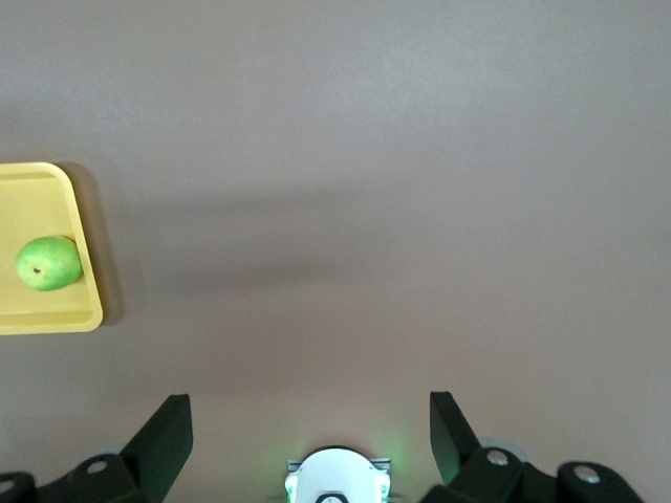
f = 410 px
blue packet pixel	Can't see any blue packet
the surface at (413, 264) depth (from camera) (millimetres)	614
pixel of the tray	(42, 319)
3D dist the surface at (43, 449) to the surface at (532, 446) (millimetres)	893
